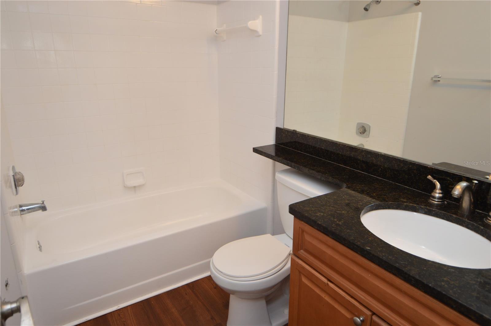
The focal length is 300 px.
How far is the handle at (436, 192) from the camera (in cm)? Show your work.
Opposite edges: (430, 175), (433, 203)
Real size ≈ 10.9 cm
Size in pixels = sqrt((433 - 430)^2 + (203 - 175)^2) = 28 px
Depth = focal length * real size / size in pixels = 300 * 10.9 / 28 = 116.8 cm
